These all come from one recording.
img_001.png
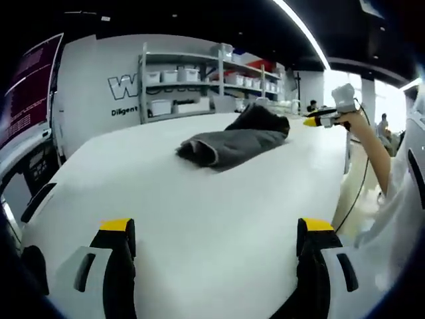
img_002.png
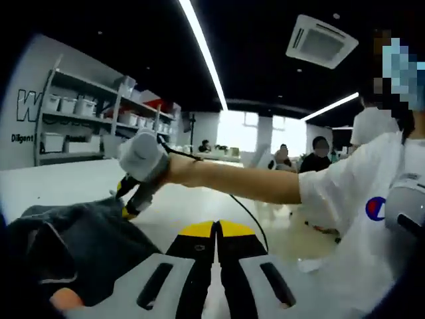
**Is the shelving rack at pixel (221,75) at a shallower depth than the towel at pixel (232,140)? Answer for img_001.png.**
No

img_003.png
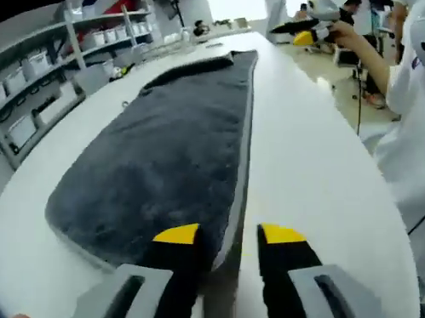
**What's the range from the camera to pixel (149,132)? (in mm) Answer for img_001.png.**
654 mm

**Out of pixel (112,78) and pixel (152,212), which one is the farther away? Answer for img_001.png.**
Pixel (112,78)

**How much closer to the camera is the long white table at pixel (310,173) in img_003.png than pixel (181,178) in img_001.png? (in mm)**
81 mm

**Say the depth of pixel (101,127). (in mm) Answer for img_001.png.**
1867 mm

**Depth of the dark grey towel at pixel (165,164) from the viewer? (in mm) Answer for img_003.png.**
180 mm

